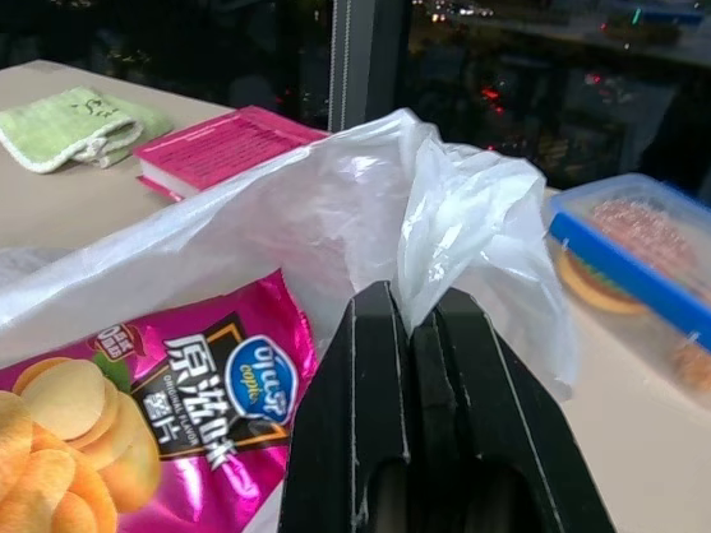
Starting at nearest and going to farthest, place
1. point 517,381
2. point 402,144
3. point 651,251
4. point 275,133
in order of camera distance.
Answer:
point 517,381 < point 402,144 < point 651,251 < point 275,133

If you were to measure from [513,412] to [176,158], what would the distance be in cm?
45.4

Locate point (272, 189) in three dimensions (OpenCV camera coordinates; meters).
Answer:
(-0.019, -0.018, 0.115)

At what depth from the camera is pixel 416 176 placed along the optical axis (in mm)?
93

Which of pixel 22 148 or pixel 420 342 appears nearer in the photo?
pixel 420 342

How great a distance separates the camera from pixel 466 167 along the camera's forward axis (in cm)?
9.6

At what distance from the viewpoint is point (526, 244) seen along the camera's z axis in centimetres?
9.3

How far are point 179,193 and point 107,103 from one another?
0.228 metres

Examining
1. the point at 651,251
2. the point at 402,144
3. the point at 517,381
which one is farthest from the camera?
the point at 651,251

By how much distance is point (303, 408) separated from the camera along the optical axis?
64 millimetres

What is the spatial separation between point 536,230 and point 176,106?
0.679m

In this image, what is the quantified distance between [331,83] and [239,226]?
78.0 centimetres

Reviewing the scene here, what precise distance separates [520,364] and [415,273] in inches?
0.85

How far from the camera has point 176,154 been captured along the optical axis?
46.5 centimetres

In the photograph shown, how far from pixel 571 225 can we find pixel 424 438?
374 mm

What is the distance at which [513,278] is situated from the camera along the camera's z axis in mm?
92

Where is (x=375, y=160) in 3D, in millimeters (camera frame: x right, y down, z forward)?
(5, -24, 112)

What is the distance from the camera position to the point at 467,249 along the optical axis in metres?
0.083

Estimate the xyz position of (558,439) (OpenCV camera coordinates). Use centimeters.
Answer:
(2.4, 2.1, 6.1)

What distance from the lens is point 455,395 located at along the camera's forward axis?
0.065 m

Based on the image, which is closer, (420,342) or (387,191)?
(420,342)

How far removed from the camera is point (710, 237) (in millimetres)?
387

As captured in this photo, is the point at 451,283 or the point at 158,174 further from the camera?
the point at 158,174
